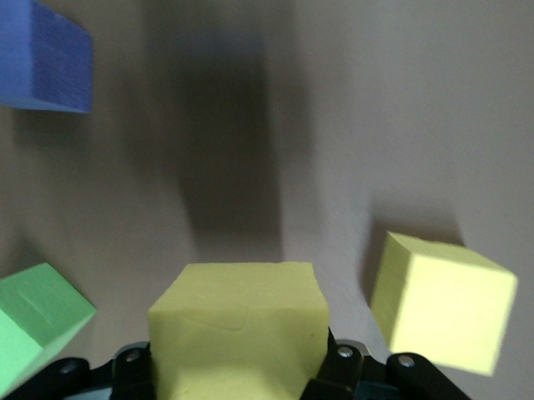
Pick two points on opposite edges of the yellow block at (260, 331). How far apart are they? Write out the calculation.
Physical size ≈ 5.9 cm
Opposite edges: (149, 331), (327, 331)
Size in the image = 327 - 149 = 178 px
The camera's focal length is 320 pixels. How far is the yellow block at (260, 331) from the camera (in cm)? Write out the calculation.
Distance from the camera = focal length · physical size / size in the image = 320 · 5.9 / 178 = 10.6 cm
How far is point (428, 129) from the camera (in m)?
0.227
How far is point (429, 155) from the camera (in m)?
0.229
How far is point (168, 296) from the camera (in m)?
0.117
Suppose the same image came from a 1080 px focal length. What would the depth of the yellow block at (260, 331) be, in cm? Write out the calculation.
Distance from the camera = focal length · physical size / size in the image = 1080 · 5.9 / 178 = 35.8 cm
